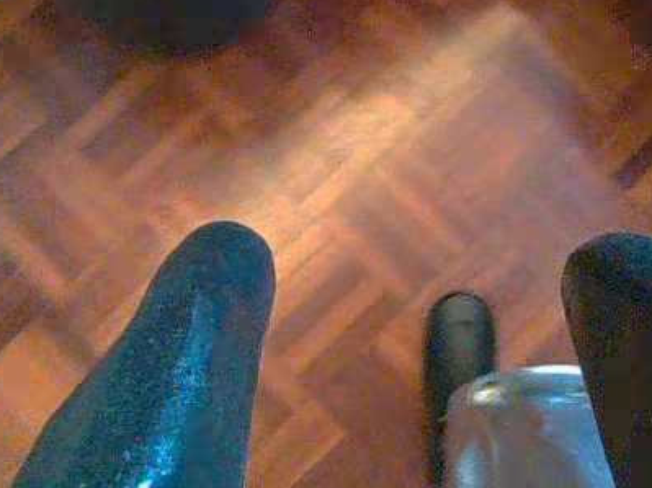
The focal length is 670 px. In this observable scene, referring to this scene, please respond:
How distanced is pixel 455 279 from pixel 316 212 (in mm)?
158

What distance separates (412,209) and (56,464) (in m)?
0.629

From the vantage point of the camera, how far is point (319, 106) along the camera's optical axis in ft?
2.293

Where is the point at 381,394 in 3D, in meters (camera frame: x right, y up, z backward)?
(0.054, -0.148, -0.655)

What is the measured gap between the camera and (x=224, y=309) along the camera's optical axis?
0.077 metres

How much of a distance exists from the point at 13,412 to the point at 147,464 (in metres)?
0.723

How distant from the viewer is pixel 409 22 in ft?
2.306

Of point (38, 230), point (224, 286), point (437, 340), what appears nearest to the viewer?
point (224, 286)

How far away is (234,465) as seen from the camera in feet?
0.248

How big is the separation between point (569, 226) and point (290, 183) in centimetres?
29.1

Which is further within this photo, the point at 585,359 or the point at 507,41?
the point at 507,41

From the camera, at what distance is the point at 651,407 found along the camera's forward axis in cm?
7.3

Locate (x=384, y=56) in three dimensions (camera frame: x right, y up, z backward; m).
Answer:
(0.062, 0.201, -0.700)

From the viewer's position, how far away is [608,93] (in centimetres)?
67.4

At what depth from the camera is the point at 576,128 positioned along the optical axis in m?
0.671

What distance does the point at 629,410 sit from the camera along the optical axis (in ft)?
0.263

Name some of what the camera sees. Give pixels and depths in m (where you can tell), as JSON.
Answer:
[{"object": "clear cylinder", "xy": [549, 487]}, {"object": "parquet floor", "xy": [386, 113], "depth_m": 0.689}]

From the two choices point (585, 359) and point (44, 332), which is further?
point (44, 332)
